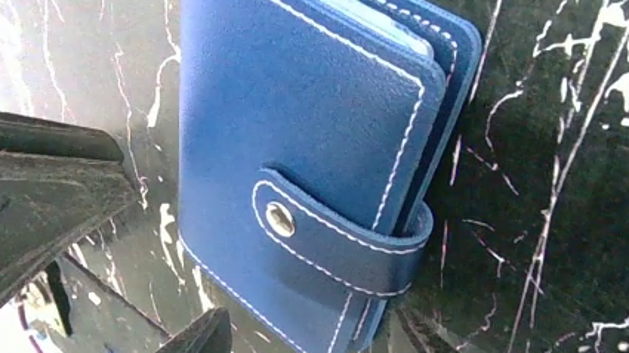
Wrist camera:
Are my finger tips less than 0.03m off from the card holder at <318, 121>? nope
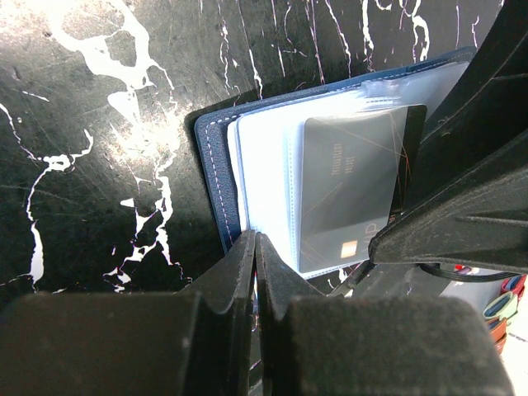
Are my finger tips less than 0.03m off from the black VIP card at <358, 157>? nope
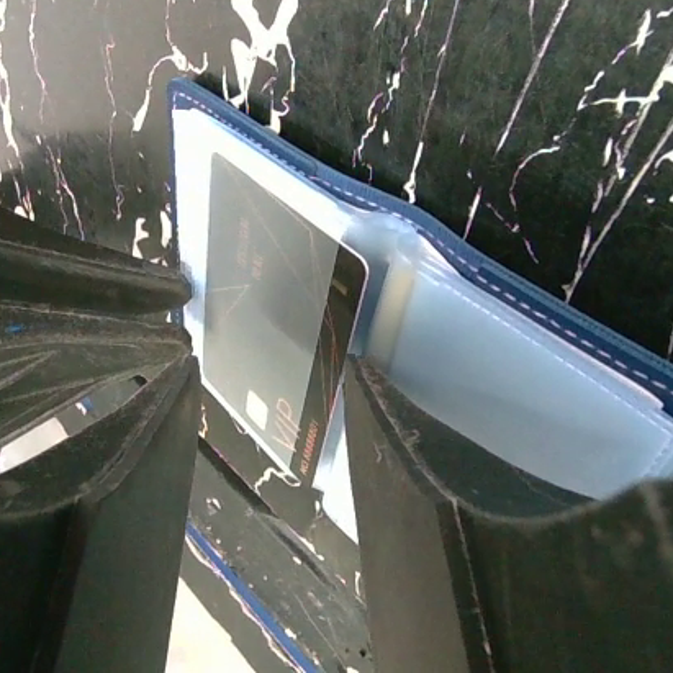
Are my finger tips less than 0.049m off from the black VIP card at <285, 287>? yep
